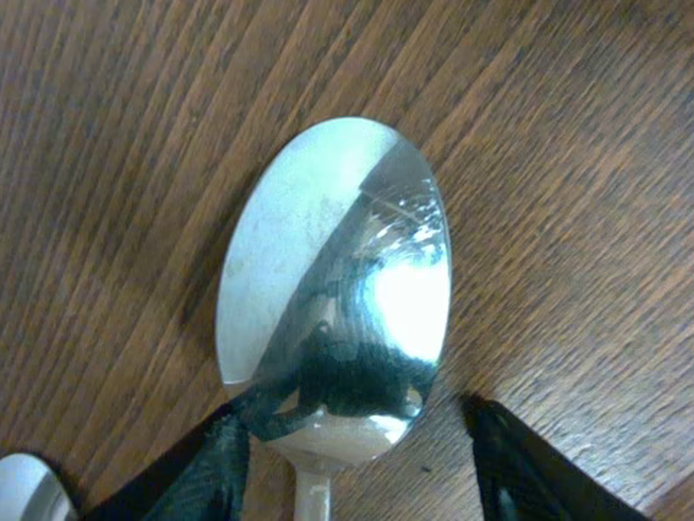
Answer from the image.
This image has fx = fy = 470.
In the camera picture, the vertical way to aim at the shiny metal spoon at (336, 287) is up.
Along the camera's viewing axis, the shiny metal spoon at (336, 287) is 8.5 cm out.
